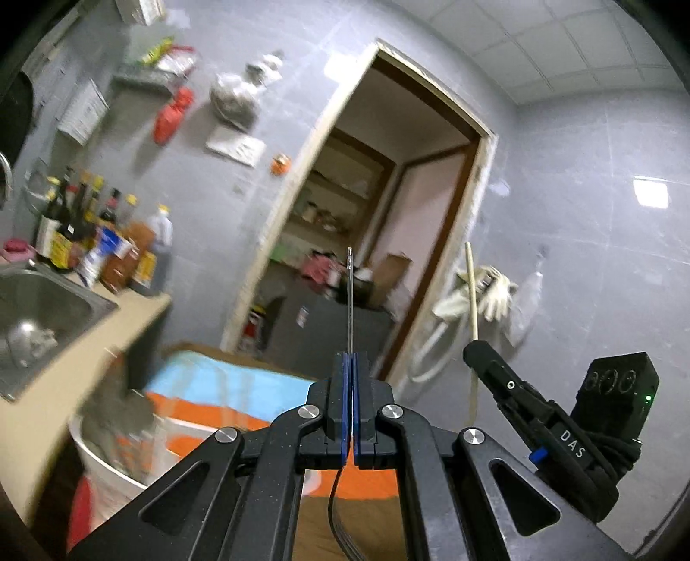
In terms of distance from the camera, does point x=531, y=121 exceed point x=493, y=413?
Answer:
yes
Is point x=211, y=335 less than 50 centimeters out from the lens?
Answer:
no
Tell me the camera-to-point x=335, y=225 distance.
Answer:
219 centimeters
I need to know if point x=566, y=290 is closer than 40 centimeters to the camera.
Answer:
no
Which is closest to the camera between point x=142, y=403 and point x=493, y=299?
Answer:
point x=142, y=403
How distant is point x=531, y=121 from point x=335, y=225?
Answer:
169 centimeters
